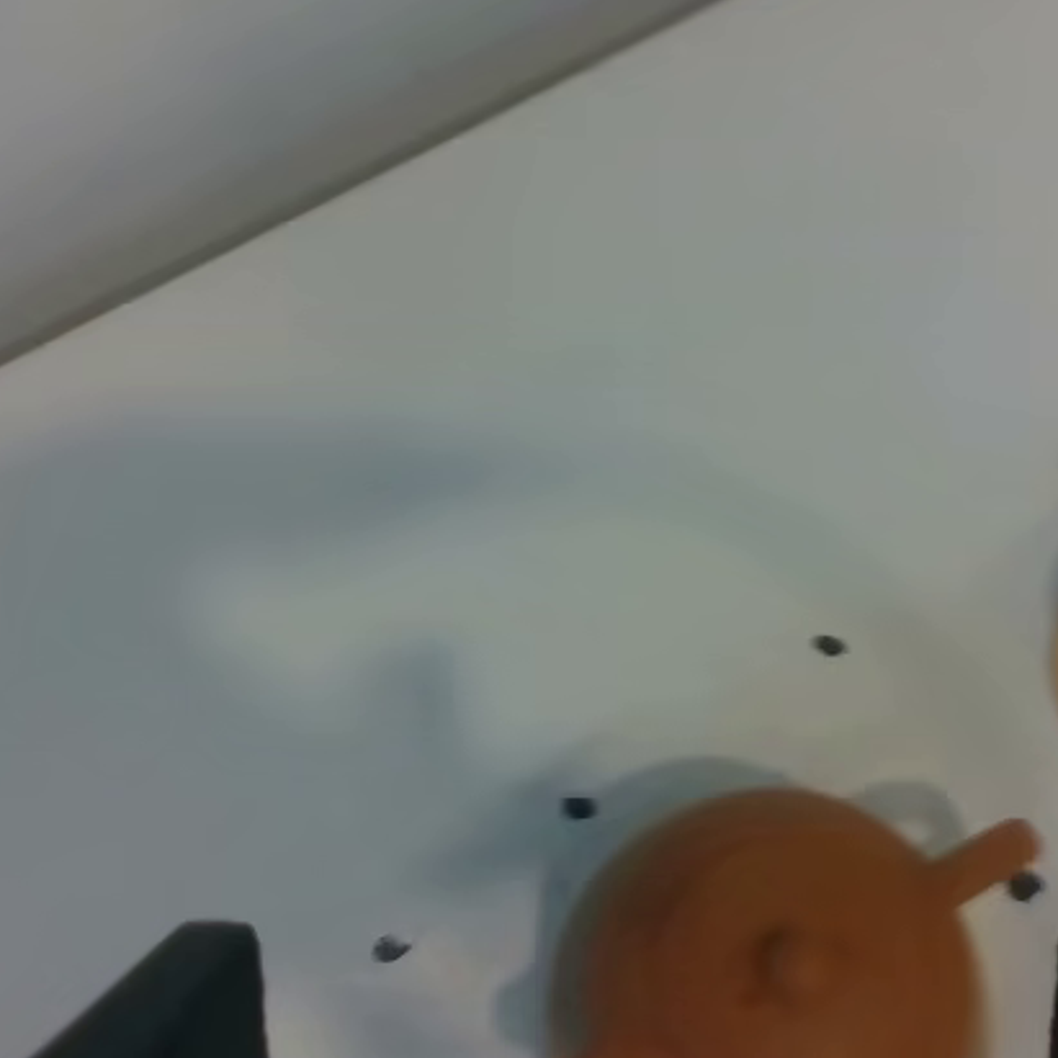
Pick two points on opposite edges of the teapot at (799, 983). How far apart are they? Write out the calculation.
True span ≈ 9.1 cm
Endpoints: (594, 921), (978, 1037)
Span in the image = sqrt((978 - 594)^2 + (1037 - 921)^2) = 401 px
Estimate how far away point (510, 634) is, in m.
0.419
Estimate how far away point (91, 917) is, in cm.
39.2
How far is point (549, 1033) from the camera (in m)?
0.381
